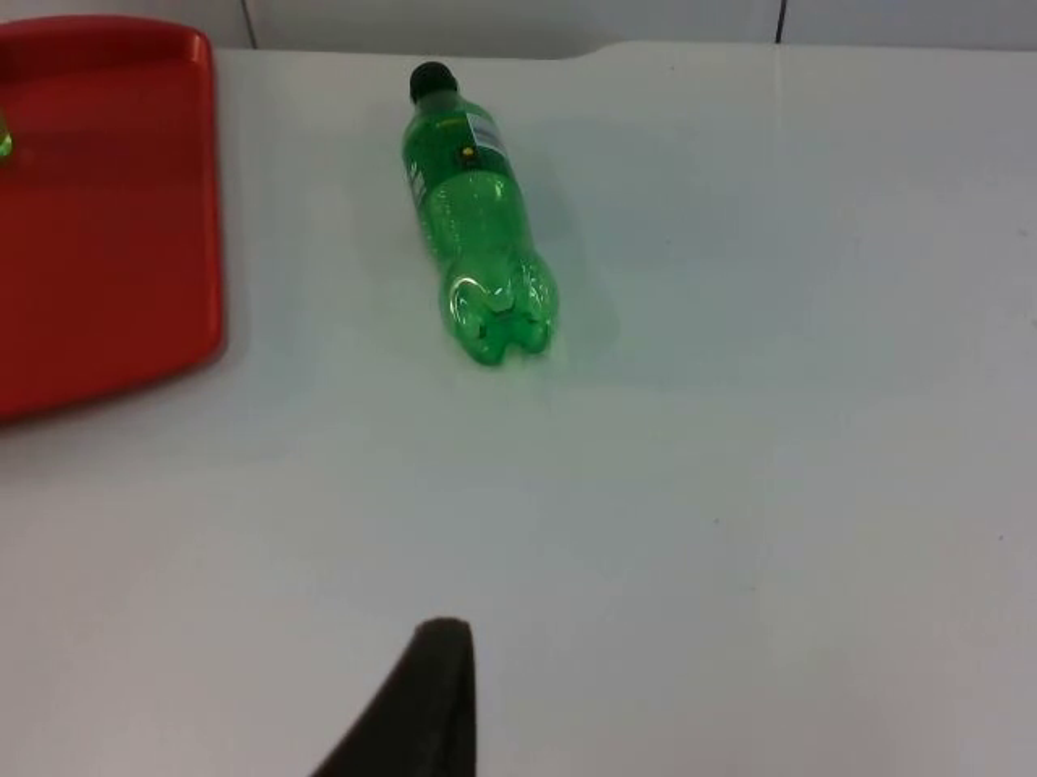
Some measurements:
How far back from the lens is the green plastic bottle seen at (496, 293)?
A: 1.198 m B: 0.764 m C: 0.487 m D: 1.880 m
C
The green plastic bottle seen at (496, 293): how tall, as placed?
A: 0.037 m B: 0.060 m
B
